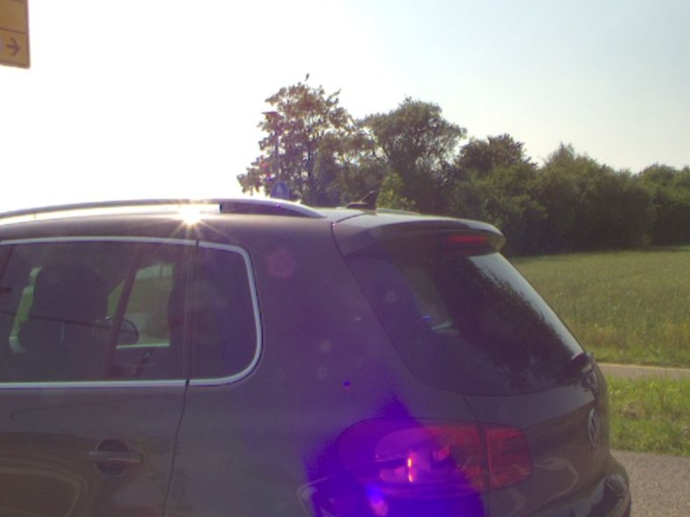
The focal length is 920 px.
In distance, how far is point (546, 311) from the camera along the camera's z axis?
2.94 m

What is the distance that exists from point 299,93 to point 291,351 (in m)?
70.6

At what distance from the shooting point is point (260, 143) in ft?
241

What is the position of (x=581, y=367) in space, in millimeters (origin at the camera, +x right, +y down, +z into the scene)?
(667, 298, 2660)

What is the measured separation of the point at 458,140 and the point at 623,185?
1648cm

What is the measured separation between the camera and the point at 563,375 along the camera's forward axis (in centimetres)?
267

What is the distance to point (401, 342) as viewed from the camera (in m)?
2.34

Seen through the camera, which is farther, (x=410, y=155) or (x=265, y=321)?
(x=410, y=155)

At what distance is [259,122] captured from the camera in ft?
241

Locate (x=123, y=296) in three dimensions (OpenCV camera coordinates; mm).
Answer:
(-640, 106, 2614)

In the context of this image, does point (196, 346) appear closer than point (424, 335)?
No

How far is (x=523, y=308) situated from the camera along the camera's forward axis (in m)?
2.66

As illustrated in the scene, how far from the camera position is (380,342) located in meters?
2.31

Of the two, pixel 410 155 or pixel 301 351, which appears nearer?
pixel 301 351

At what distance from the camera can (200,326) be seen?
8.11ft

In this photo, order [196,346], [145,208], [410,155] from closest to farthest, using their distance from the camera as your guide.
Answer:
[196,346] → [145,208] → [410,155]

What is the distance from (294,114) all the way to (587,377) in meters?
70.2

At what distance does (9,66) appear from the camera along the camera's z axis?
1484 centimetres

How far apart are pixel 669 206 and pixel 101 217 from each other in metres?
79.5

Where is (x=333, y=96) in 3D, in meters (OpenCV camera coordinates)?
(-1.01, -12.17, 72.16)

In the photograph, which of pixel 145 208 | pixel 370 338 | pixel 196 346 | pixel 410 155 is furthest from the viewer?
pixel 410 155

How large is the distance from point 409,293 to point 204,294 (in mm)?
568

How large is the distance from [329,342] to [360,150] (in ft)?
161
